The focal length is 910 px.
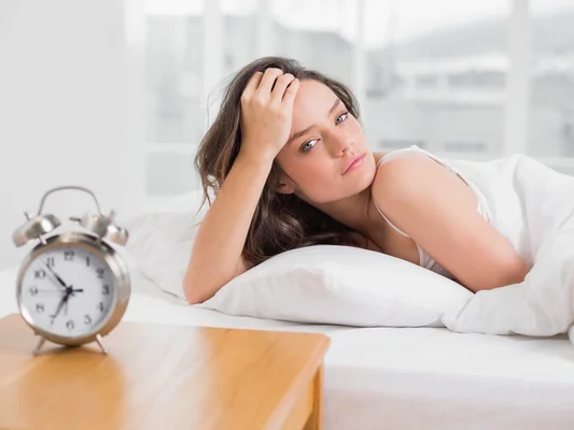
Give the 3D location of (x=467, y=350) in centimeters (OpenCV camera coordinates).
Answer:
(30, 23, 152)

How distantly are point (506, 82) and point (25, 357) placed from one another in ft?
11.9

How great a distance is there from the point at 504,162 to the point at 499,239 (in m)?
0.33

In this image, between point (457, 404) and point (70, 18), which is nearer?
point (457, 404)

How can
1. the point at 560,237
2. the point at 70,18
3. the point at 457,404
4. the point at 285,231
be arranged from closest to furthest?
1. the point at 457,404
2. the point at 560,237
3. the point at 285,231
4. the point at 70,18

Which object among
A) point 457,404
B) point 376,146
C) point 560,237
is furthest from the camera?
point 376,146

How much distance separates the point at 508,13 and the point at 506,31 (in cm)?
10

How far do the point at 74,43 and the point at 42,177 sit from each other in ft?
2.07

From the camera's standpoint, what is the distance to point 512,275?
1.76 m

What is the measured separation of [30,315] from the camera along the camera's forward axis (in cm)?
126

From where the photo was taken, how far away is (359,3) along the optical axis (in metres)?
4.61

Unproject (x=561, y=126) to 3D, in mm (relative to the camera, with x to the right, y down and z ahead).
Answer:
(1359, -440, 4495)

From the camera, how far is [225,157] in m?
1.89

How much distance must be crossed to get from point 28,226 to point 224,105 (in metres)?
0.78

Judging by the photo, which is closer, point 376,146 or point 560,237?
point 560,237

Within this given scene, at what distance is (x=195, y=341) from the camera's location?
1319mm

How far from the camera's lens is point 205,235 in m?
1.86

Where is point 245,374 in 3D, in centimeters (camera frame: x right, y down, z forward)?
(-5, 20, 117)

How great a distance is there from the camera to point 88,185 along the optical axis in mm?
4154

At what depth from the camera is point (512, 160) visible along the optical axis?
2.06m

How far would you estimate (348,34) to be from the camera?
472 cm

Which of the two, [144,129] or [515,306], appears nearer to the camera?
[515,306]

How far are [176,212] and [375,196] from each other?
0.59 m
